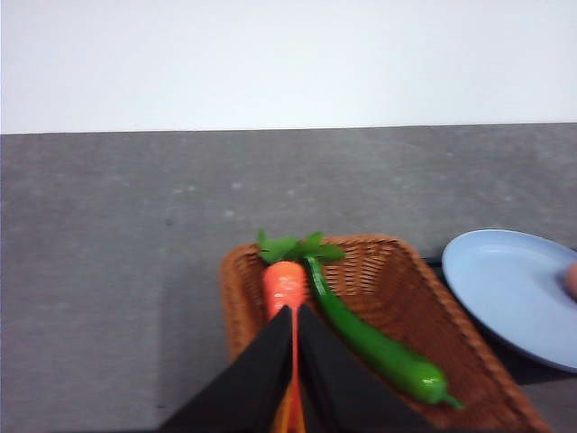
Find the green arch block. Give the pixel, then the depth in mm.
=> no green arch block visible
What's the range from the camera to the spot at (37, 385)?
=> 335 mm
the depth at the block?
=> not in this picture
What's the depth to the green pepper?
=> 341 mm
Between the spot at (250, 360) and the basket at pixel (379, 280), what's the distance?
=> 356 mm
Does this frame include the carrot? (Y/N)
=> Y
